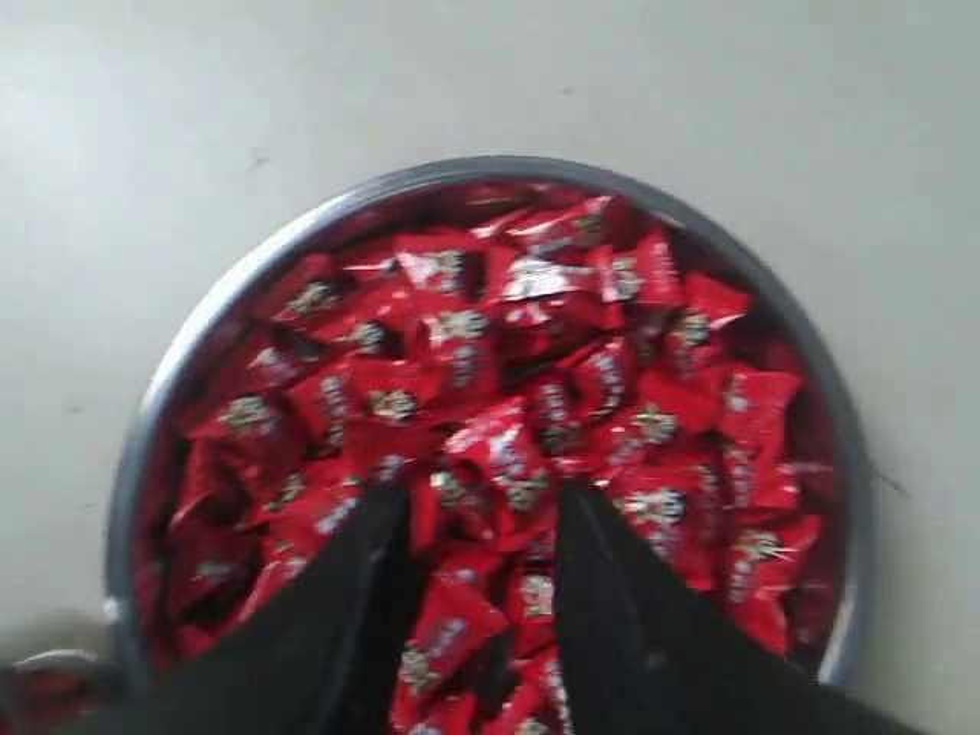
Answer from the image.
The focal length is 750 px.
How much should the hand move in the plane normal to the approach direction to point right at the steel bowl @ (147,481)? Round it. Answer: left: 10 centimetres, down: 5 centimetres
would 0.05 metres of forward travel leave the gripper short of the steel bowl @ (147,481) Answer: yes
